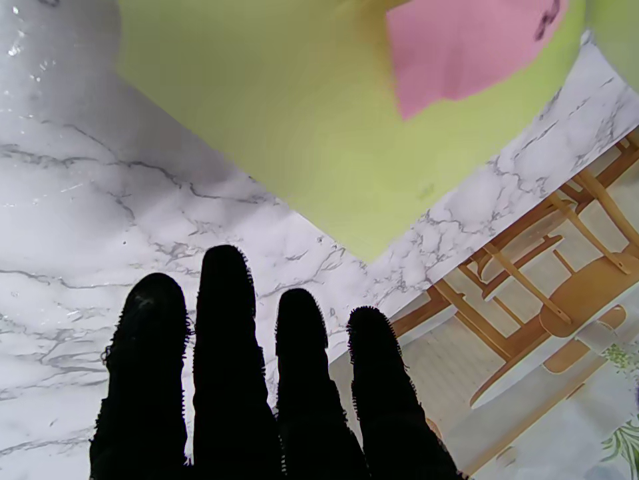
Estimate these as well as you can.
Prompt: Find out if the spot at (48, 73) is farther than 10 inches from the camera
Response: no

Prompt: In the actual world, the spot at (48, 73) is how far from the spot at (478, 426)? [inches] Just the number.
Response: 21.3

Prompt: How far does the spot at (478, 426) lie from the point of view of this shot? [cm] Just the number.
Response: 46.3

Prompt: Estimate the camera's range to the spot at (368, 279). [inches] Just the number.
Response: 13.6

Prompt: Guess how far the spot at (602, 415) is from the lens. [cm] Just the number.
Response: 44.0

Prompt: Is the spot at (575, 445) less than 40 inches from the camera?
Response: yes

